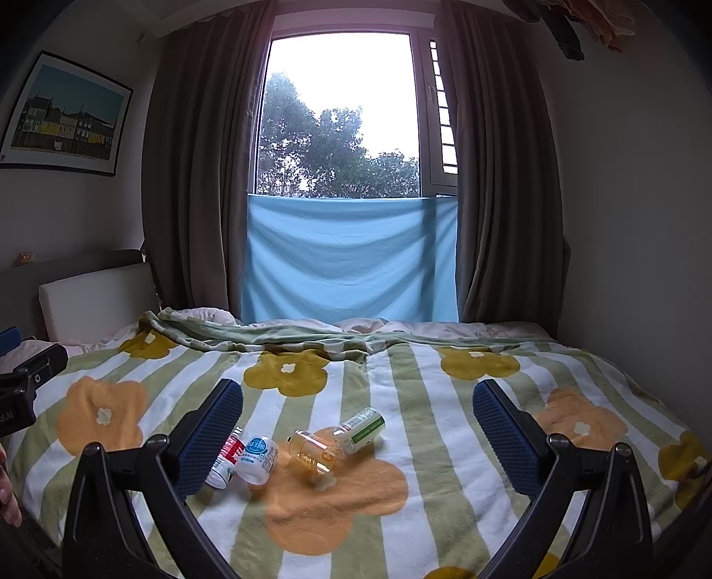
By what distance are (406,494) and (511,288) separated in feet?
3.598

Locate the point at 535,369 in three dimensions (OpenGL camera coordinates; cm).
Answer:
(49.9, -18.2, -63.3)

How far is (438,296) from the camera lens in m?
1.365

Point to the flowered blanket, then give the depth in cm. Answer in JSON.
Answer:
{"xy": [422, 446], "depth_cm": 47.9}

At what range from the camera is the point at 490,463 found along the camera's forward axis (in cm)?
40.0

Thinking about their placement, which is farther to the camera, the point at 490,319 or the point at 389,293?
the point at 389,293

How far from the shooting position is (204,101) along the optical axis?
889mm

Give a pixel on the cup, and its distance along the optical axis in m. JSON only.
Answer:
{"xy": [313, 451], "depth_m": 0.415}

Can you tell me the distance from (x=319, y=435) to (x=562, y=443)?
532 mm

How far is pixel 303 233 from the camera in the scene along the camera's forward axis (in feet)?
4.214

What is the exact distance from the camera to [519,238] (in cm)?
110.1

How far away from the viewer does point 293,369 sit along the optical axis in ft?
2.520

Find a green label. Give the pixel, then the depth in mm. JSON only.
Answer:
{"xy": [362, 429], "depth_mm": 471}

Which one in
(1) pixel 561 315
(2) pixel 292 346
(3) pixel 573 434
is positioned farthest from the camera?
(1) pixel 561 315

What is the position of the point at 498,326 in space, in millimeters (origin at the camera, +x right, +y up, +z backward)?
(626, -99, -1096)

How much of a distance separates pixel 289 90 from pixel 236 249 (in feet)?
3.078

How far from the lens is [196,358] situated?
2.524 ft

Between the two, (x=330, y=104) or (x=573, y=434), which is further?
(x=330, y=104)

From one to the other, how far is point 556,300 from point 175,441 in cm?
147.2

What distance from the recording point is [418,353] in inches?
31.57
